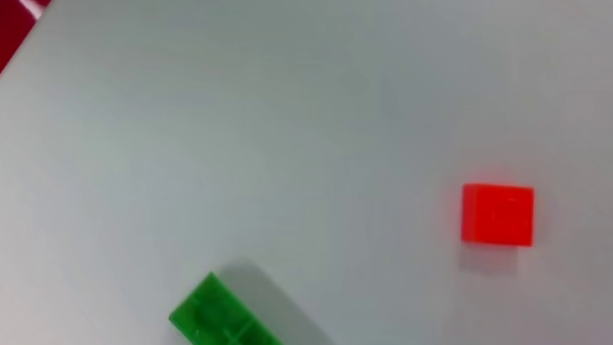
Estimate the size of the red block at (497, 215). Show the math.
Real size ≈ 1.5 cm
Endpoints: (496, 244), (500, 185)
Size in the image = √((500 − 496)² + (244 − 185)²) = 59 px
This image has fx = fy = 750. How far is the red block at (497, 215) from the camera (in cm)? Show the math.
Distance from the camera = focal length × real size / size in the image = 750 × 1.5 / 59 = 19.1 cm
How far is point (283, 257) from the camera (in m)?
0.20
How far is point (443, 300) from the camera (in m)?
0.20
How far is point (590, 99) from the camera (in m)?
0.21
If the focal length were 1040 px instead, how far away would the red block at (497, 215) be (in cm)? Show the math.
Distance from the camera = focal length × real size / size in the image = 1040 × 1.5 / 59 = 26.4 cm
